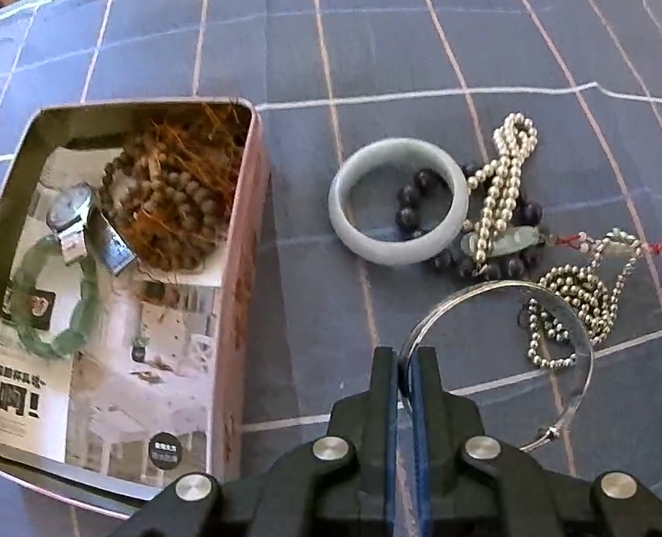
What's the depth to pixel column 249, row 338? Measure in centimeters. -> Approx. 21.6cm.
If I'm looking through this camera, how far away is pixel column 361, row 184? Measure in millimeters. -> Approx. 244mm.
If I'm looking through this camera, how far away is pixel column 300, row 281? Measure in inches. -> Approx. 8.9in.
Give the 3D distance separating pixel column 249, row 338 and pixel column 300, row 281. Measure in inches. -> Approx. 1.5in.
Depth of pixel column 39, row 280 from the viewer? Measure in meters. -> Approx. 0.221m.
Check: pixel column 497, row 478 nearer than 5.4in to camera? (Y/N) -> Y.
